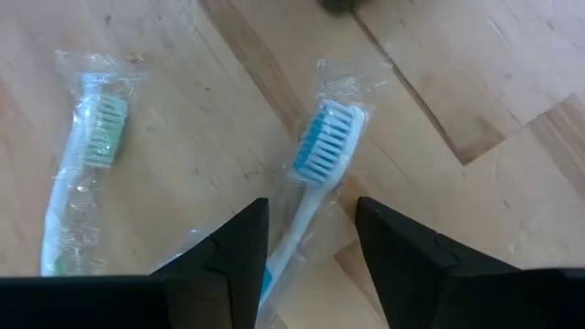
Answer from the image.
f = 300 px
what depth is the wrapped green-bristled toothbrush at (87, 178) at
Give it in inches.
~4.8 in

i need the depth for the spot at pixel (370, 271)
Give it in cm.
~9.5 cm

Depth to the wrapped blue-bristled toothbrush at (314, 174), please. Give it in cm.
~10.9 cm

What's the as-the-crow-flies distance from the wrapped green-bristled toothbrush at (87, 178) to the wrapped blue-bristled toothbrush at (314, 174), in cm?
~9.5 cm

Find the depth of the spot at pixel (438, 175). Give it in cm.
~10.9 cm

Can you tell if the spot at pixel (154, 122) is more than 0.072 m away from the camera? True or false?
true

